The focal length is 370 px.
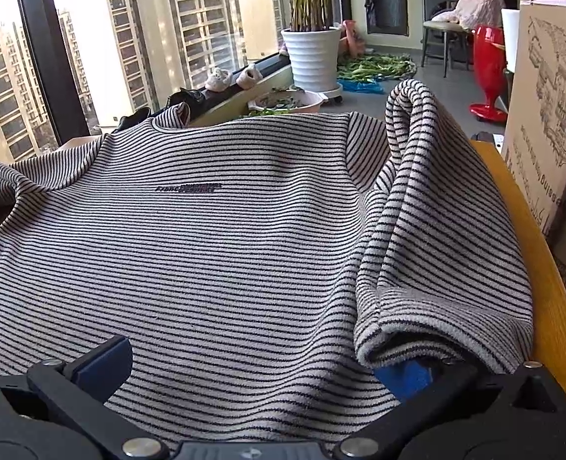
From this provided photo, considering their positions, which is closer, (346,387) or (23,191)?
(346,387)

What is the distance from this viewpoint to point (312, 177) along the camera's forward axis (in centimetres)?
25.9

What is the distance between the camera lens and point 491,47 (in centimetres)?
145.9

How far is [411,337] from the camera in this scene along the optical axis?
0.13 metres

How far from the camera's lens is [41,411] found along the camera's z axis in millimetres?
67

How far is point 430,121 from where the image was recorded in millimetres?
162

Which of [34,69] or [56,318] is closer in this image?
[56,318]

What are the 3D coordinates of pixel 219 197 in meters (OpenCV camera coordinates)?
(-0.045, -0.023, 0.260)

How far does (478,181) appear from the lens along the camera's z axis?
176 millimetres

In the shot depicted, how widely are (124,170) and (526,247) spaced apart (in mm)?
327

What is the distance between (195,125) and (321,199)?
4.088ft

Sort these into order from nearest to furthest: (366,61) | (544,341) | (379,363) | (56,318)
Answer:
(379,363) → (544,341) → (56,318) → (366,61)

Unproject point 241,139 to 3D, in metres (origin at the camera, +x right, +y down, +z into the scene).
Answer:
(-0.030, -0.068, 0.273)

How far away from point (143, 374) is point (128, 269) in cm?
7.9

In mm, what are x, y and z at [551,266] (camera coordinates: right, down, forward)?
(170, 20, 186)

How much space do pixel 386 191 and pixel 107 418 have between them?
7.22 inches

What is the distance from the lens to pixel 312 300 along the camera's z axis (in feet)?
0.57

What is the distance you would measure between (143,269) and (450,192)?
0.17 meters

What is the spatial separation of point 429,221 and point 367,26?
152.51 inches

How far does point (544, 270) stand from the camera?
0.18 meters

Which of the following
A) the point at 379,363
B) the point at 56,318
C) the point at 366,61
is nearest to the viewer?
the point at 379,363

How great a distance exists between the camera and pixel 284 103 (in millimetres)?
1675

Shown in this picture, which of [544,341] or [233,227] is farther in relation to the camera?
[233,227]
